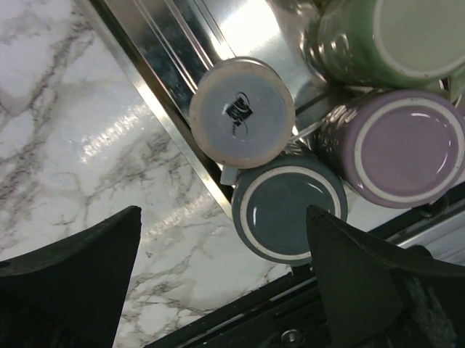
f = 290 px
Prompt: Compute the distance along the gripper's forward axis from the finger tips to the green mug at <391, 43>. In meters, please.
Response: ~0.088 m.

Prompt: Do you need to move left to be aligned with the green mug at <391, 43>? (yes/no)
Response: No.

